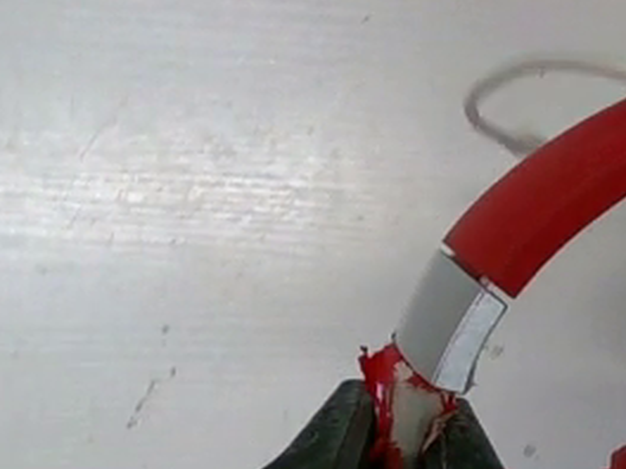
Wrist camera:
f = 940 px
### Pixel (167, 39) is how far from the camera?
It's roughly 0.344 m from the lens.

### Say the depth of pixel (572, 330).
Close to 0.330 m.

### What's the 3D distance pixel (46, 31) to pixel (179, 313)?
That's roughly 0.109 m.

### Could you estimate how far pixel (577, 384) is from the camera?
Roughly 0.330 m.

### What depth does the camera see pixel (72, 361) at?
It's roughly 0.346 m from the lens.

### Please verify whether the lens is less than 0.19 m from pixel (179, 313). True or false?
False

